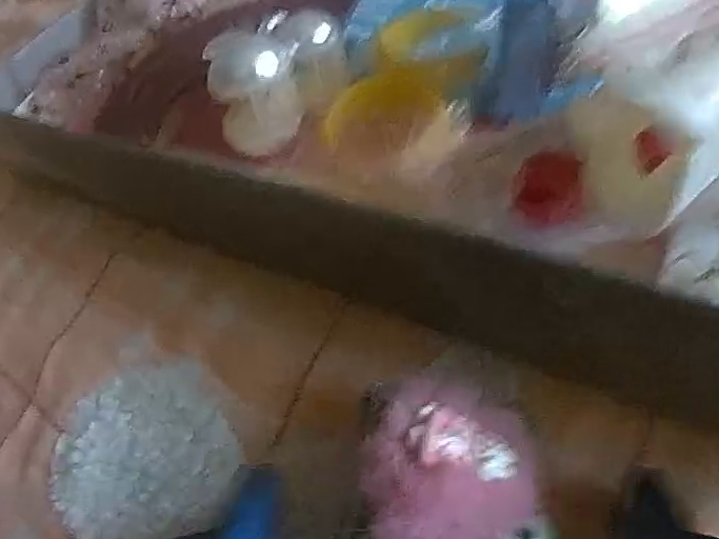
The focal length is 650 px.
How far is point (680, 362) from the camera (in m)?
0.11
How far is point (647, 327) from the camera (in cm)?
10.6
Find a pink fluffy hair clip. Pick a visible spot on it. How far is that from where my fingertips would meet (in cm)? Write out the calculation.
Where the fingertips would meet: pixel (457, 496), depth ≈ 12.9 cm
Pink fluffy hair clip: pixel (448, 483), depth ≈ 10.1 cm
Ahead = object depth − fingertip depth = 10.1 − 12.9 = -2.8 cm
Right of the fingertips ≈ -0.2 cm
Down from the fingertips ≈ -1.0 cm
Distance = √(ahead² + right² + down²) = √((-2.8)² + (-0.2)² + (-1.0)²) = 3.0 cm
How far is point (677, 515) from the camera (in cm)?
9.9
